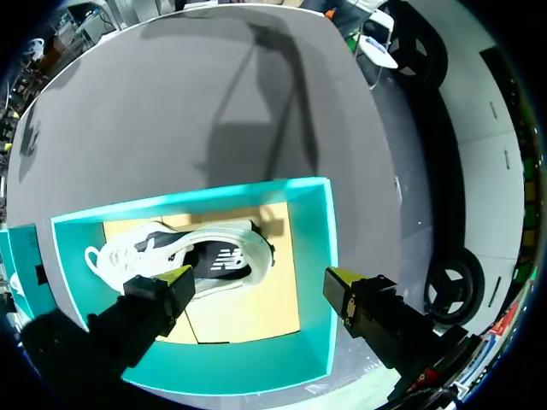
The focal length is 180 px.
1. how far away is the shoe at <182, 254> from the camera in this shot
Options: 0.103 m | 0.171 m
0.171 m
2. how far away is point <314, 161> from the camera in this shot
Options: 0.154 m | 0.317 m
0.317 m
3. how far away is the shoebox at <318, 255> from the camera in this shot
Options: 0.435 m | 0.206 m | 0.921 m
0.206 m
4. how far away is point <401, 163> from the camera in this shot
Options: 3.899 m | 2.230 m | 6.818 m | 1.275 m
1.275 m
